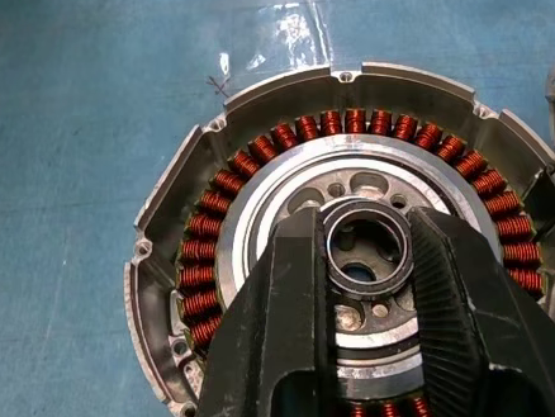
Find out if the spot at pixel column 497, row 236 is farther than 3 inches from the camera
Yes
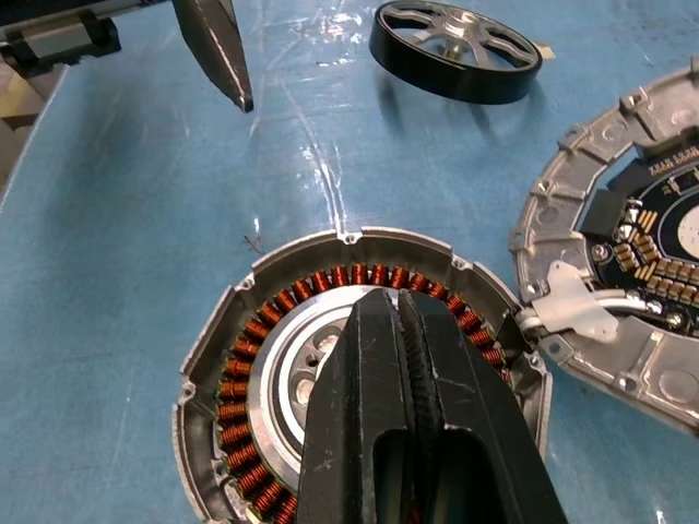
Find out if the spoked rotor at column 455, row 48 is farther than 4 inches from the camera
Yes
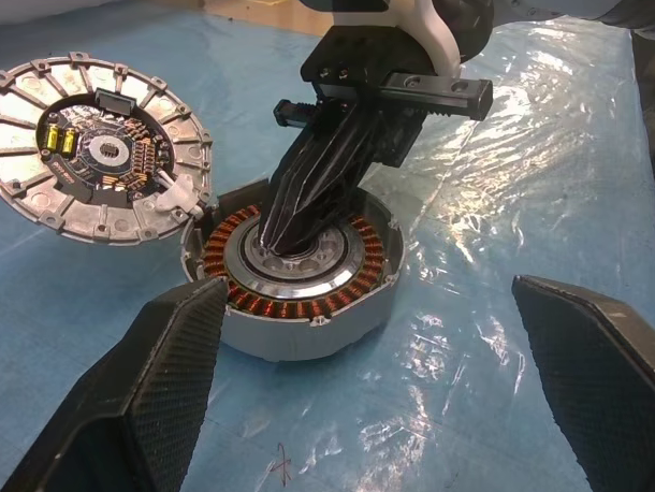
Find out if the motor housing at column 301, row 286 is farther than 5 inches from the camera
Yes
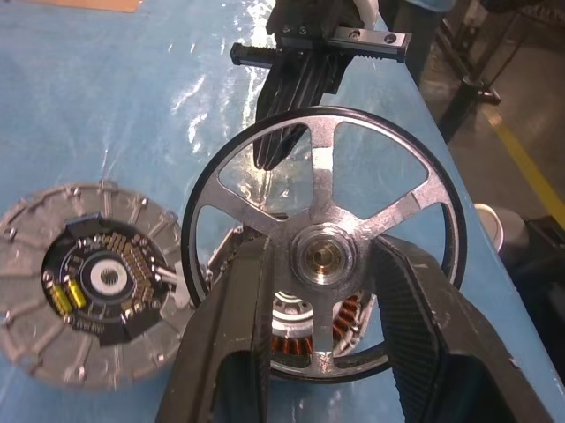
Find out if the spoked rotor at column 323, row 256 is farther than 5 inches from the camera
No
